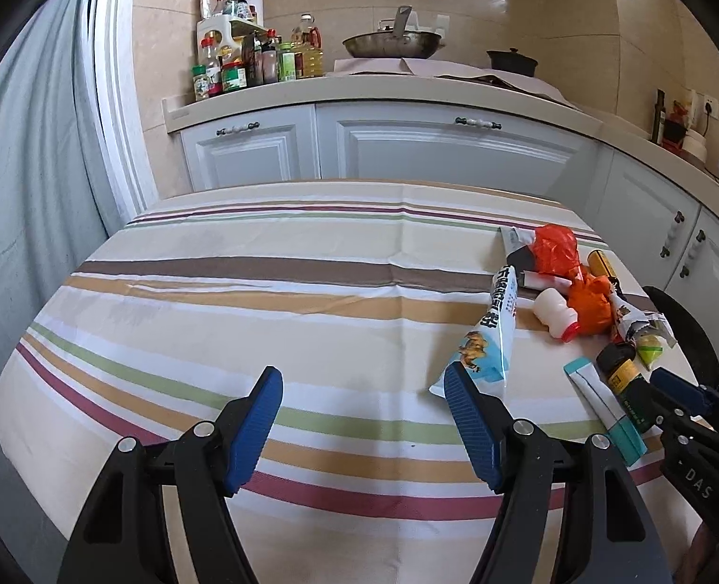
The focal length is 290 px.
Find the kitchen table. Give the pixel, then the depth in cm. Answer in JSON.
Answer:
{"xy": [216, 311], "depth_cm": 21.0}

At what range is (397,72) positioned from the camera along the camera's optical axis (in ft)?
1.94

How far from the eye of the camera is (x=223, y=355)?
0.579ft

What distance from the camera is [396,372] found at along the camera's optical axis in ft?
0.54

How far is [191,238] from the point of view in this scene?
310 millimetres

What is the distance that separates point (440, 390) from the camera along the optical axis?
14.9 cm

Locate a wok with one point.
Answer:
(391,45)

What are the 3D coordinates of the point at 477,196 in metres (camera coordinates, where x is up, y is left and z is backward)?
(0.142, -0.173, -0.385)

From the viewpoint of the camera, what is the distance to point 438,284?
229 millimetres

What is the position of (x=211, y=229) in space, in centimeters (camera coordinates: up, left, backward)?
(8.0, 18.7, -32.6)

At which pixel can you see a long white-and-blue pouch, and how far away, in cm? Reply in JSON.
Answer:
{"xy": [491, 338], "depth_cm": 15.0}

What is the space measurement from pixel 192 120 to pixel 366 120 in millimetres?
460

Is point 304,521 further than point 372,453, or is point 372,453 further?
point 372,453

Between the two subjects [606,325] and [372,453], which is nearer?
[372,453]

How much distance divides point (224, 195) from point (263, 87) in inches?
13.70

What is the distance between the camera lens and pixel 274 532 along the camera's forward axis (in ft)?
0.31

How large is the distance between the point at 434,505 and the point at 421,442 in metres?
0.04

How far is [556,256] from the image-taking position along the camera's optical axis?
19.3cm

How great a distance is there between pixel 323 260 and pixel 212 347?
124 millimetres

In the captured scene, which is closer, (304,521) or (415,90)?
(304,521)
